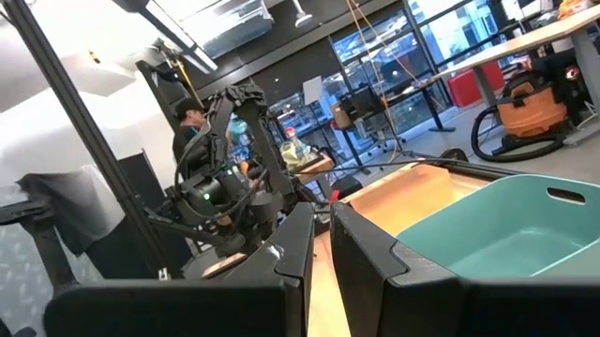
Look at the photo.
Operator: you're the gripper. is the teal basket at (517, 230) less than 30 cm from your fingertips? Reply YES or NO.
Robot: NO
